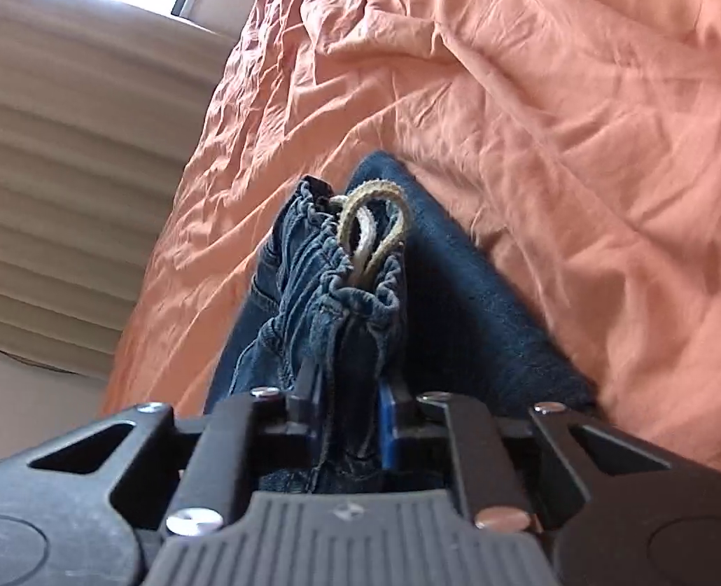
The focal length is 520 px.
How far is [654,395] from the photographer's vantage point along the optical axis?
135 millimetres

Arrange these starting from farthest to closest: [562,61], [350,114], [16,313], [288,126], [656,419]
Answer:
[16,313] > [288,126] > [350,114] > [562,61] > [656,419]

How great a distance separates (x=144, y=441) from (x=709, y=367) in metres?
0.136

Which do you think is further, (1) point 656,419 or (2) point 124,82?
(2) point 124,82

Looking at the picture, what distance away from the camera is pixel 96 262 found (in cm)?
169.6

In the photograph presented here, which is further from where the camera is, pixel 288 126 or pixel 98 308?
pixel 98 308

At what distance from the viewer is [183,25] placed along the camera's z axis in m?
1.367

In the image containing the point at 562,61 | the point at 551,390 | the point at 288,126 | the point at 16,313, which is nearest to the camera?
the point at 551,390

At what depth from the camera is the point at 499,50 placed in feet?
0.834

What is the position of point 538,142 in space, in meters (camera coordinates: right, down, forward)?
(0.072, -0.059, 0.193)

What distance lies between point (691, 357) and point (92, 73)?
168.7 cm

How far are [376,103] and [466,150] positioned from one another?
0.479ft

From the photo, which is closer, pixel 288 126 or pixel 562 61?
pixel 562 61

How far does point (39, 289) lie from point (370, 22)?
180.3 cm

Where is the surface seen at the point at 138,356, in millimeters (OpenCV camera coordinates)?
(-431, 132, 950)

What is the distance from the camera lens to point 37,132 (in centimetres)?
139.4

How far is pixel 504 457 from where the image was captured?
0.240ft

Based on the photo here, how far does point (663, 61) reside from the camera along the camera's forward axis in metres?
0.148

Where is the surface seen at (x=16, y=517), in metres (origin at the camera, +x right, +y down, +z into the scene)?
(-0.043, 0.030, 0.051)

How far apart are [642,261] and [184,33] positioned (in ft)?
5.189

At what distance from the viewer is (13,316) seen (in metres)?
1.695

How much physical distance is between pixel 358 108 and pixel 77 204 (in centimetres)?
153.1

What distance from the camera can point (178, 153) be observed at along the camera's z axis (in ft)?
5.199
